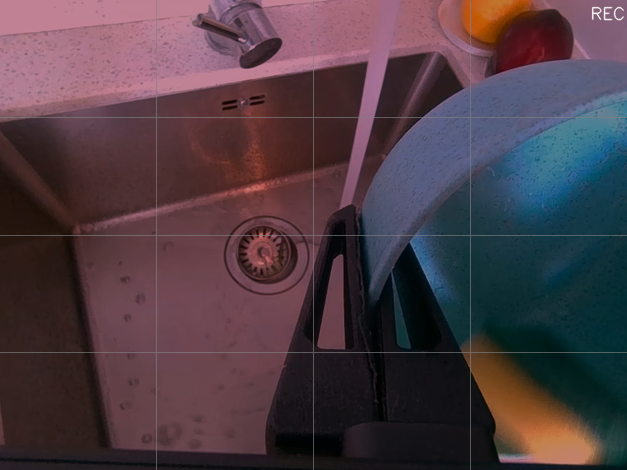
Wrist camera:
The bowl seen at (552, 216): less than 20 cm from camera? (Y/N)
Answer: Y.
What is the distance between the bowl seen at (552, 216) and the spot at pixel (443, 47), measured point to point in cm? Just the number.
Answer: 40.2
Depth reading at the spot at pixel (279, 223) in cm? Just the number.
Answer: 60.4
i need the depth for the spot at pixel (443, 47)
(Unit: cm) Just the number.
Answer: 48.5
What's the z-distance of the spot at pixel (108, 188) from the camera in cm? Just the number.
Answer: 50.5
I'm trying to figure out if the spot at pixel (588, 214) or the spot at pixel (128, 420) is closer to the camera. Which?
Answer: spot at pixel (588, 214)
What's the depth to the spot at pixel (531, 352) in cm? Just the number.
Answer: 14.6
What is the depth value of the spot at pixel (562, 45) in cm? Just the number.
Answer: 41.5
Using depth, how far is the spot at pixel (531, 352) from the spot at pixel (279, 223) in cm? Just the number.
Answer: 47.7
